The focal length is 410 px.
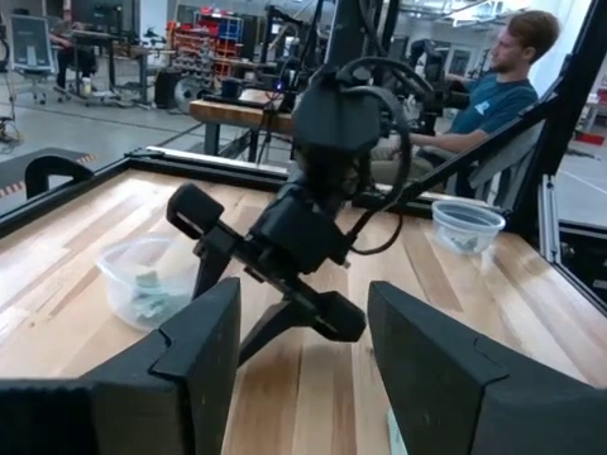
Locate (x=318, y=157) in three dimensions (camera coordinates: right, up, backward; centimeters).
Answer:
(1.0, 5.2, -30.5)

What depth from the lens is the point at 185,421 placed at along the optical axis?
0.201 feet

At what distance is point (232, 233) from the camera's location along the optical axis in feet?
1.069

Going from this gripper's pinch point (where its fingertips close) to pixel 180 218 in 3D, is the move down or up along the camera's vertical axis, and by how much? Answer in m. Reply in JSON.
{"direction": "up", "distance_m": 0.028}

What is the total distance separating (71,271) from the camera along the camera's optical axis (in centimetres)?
41.5

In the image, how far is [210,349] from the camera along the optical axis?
0.242 feet

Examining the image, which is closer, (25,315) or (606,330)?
(25,315)

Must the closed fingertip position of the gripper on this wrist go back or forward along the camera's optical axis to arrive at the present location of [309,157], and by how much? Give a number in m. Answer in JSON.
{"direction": "forward", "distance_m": 0.198}

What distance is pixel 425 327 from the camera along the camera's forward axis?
78 mm

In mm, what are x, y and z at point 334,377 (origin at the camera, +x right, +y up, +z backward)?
(25, -125, -342)

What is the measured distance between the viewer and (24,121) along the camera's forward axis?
3693mm

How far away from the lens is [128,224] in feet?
1.772

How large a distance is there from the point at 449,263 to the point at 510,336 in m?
0.165

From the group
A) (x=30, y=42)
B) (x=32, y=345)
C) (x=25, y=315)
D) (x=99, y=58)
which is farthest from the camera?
(x=99, y=58)

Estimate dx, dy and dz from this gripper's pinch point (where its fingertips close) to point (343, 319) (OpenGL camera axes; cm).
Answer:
(3.0, -5.4, -22.4)

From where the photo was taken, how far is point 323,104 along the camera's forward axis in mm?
302

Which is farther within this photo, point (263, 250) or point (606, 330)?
point (606, 330)

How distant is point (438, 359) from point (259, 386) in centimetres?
27.2

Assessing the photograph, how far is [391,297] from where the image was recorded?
0.093 metres

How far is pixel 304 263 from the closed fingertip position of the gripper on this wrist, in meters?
0.187

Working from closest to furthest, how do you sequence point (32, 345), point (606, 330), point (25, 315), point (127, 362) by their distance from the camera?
1. point (127, 362)
2. point (32, 345)
3. point (25, 315)
4. point (606, 330)

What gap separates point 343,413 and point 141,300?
0.611 feet

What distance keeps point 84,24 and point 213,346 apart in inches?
201.86

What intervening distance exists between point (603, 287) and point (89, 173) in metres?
0.903

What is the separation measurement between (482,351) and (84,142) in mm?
3868

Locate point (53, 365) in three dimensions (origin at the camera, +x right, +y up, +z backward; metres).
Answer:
(-0.190, -0.106, -0.296)
